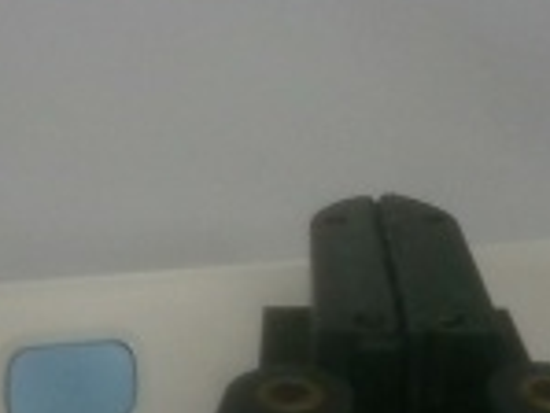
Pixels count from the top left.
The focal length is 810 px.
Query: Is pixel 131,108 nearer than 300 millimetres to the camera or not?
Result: yes
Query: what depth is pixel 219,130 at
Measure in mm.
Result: It's roughly 158 millimetres from the lens.
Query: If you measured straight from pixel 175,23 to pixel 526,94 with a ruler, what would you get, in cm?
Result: Close to 7.2 centimetres.
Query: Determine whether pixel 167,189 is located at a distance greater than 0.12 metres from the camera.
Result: yes
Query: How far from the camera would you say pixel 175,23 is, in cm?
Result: It's roughly 16.5 centimetres from the lens.
